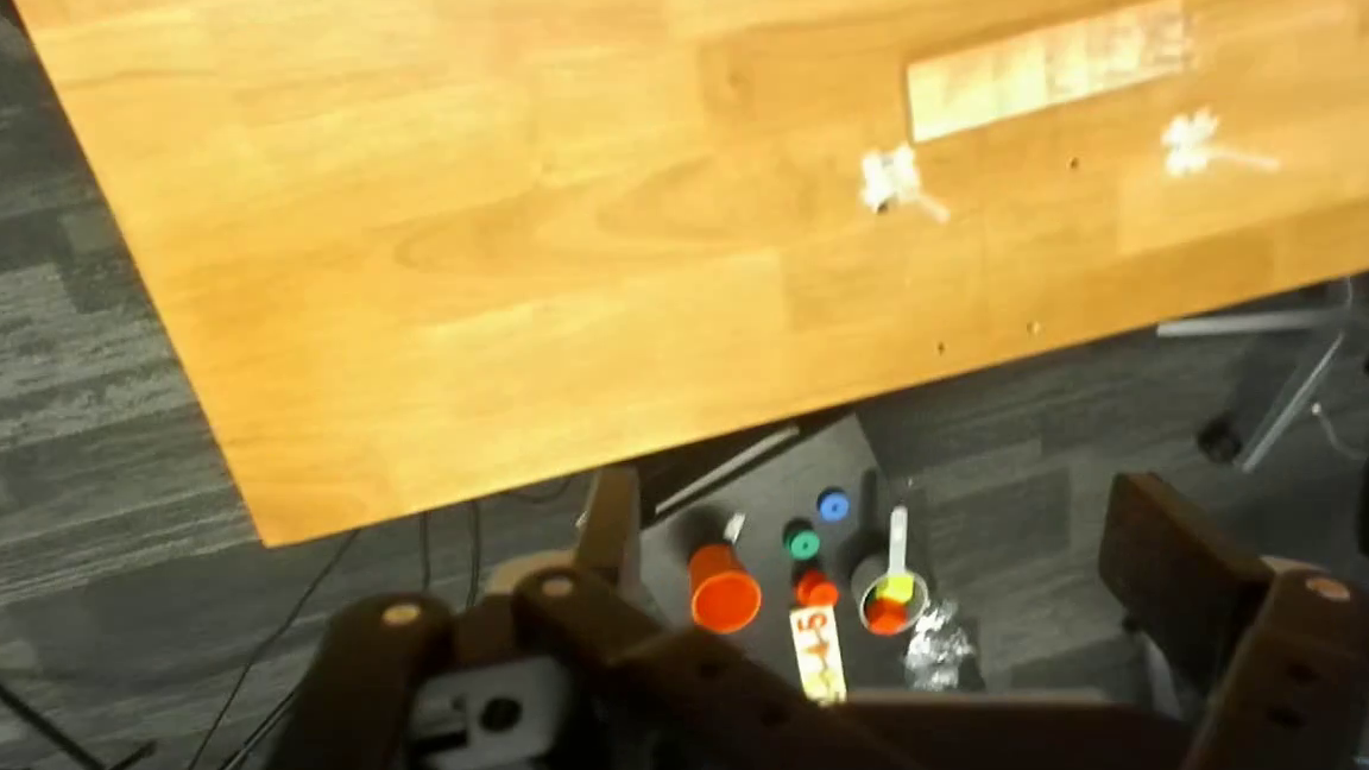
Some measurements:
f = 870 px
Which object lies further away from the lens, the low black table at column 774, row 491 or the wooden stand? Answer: The low black table is deeper.
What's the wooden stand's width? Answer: It's about 5.8 cm across.
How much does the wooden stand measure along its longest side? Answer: That's around 22.3 cm.
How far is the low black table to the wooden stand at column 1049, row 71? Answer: Just about 53.6 cm.
